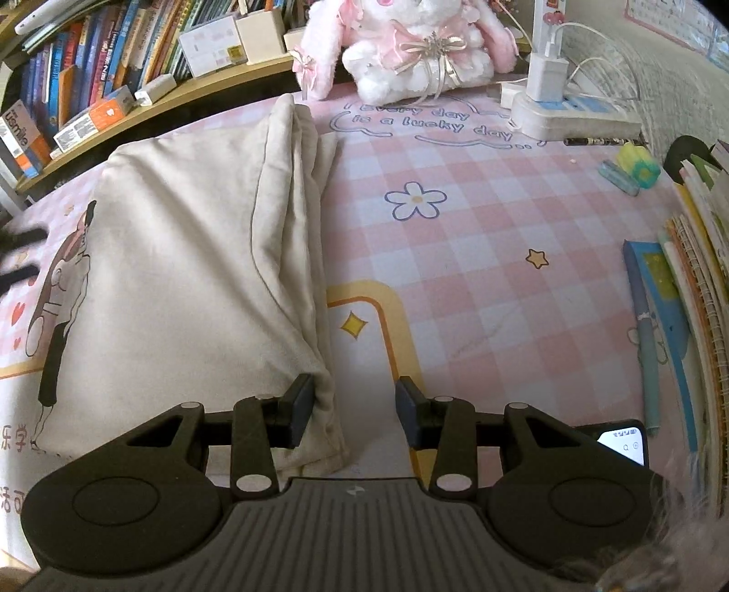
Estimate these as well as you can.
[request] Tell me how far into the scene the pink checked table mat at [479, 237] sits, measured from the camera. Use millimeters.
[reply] 211 millimeters
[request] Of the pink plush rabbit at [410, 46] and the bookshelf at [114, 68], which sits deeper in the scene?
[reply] the bookshelf
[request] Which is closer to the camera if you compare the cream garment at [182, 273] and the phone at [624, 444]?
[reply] the phone
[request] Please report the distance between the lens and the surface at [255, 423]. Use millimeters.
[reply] 79 millimeters
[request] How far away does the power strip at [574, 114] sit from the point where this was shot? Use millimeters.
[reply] 237 millimeters
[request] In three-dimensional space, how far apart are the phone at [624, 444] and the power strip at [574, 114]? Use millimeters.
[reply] 288 millimeters
